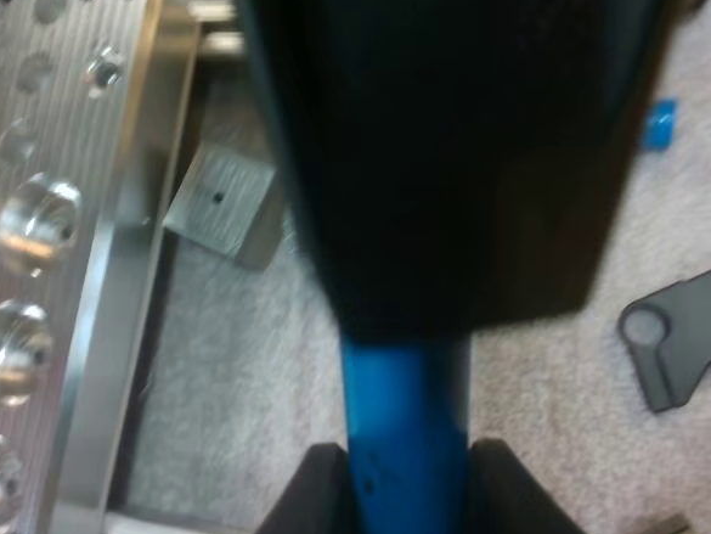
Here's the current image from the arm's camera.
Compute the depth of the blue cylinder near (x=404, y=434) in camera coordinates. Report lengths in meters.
0.085 m.

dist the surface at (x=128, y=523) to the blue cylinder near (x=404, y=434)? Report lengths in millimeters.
253 mm.

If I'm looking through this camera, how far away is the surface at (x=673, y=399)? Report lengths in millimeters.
253 mm.

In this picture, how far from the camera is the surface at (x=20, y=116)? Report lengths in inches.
12.6 in.

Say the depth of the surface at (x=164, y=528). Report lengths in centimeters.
29.7 cm.

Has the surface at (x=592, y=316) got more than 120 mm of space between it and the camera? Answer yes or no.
Yes.

